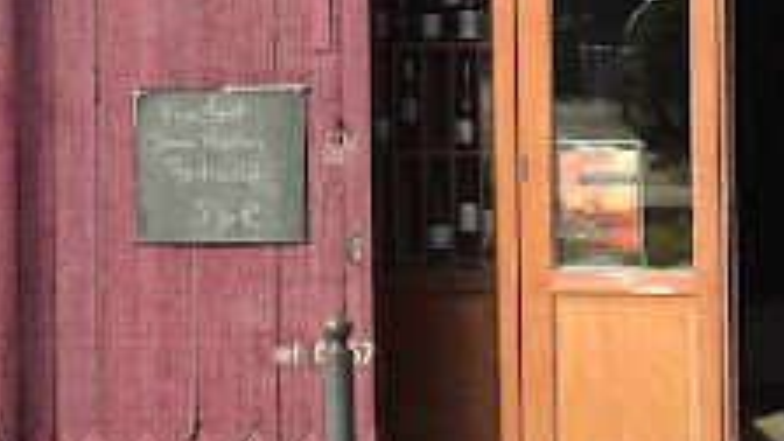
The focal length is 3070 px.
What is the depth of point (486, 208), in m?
10.680
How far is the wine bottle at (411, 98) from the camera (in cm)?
1081.2
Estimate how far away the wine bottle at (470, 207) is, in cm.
1072.7
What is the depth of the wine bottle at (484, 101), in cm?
1071.1
